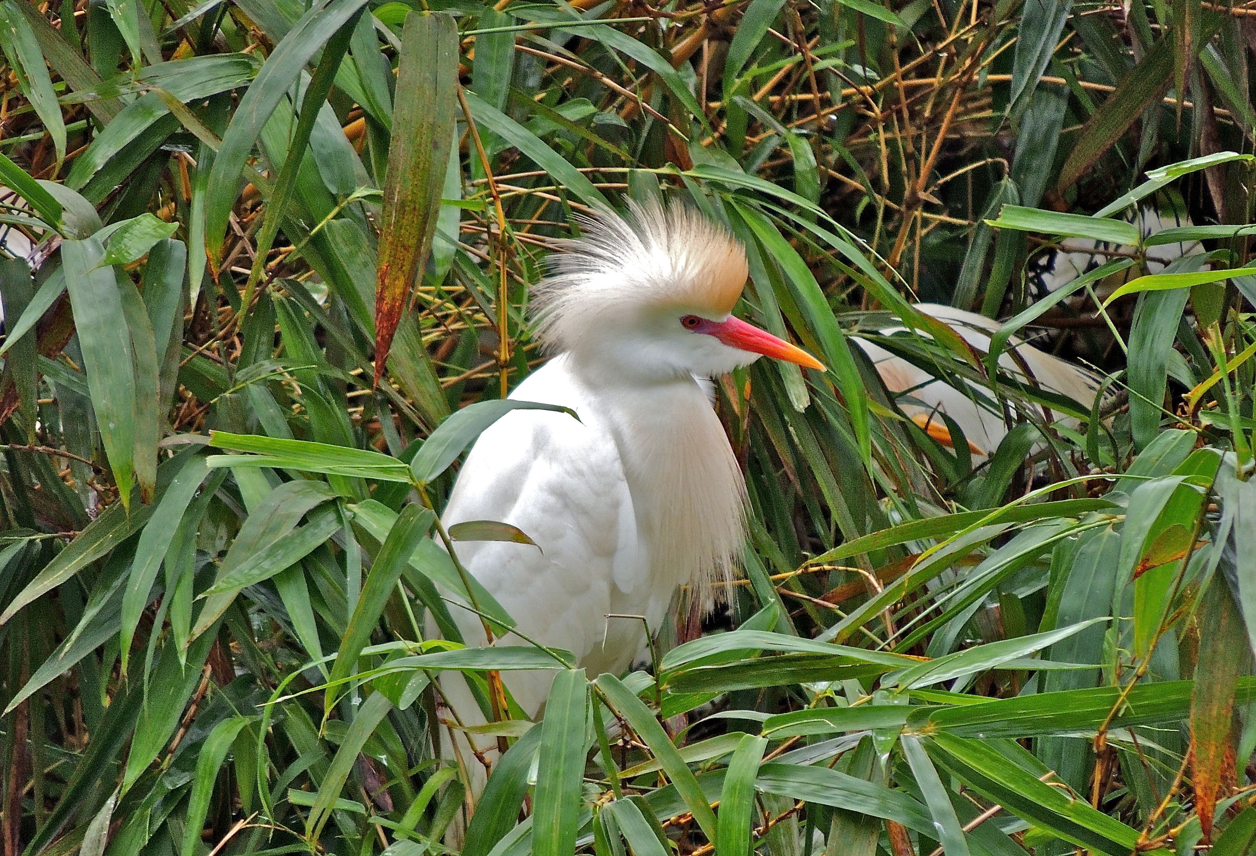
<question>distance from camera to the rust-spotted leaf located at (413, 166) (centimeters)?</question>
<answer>100.2</answer>
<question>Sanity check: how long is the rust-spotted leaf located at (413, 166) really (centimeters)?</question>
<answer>20.0</answer>
